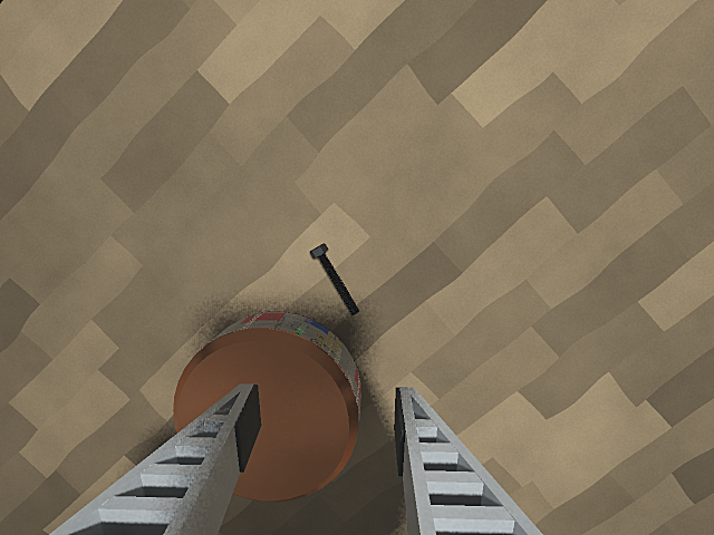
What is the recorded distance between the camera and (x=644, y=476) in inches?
7.90

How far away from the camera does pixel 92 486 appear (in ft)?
0.719

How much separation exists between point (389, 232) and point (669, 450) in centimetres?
18.4

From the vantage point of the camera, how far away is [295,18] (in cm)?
17.4

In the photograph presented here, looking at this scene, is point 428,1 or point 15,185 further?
point 15,185

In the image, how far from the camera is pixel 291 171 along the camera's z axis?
7.27 inches

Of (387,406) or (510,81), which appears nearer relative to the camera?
(510,81)

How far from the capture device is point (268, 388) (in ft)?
0.543

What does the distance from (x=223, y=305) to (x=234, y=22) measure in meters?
0.135

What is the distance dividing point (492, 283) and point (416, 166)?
0.068 metres

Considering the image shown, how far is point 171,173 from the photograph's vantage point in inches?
7.39

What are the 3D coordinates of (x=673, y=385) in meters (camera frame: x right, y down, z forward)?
(0.159, 0.059, 0.192)

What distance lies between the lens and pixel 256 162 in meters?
0.185

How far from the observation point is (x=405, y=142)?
180mm

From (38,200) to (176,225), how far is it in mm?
72

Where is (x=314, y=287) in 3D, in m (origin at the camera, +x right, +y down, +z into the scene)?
(-0.022, 0.010, 0.193)

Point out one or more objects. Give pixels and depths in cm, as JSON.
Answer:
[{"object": "can", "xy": [290, 398], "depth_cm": 16.6}, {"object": "bolt", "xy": [335, 278], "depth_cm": 18.6}]
